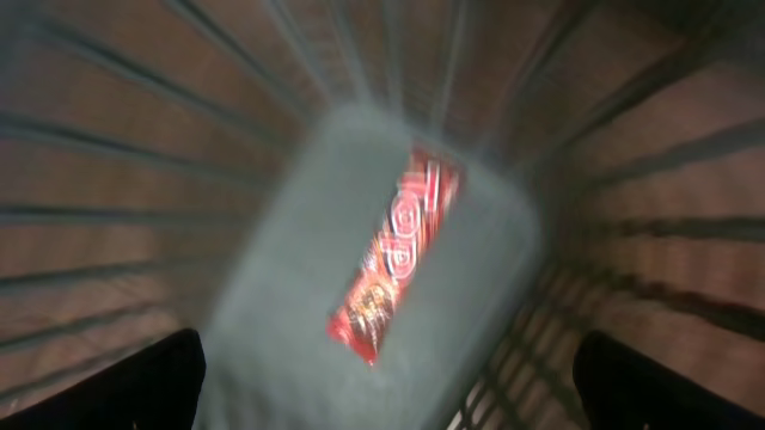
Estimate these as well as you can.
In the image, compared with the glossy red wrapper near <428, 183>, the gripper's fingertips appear lower.
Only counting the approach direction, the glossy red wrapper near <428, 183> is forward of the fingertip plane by 25 centimetres.
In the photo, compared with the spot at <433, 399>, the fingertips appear higher.
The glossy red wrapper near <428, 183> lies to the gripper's right.
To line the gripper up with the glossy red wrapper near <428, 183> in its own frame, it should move 4 centimetres to the right and 5 centimetres down.
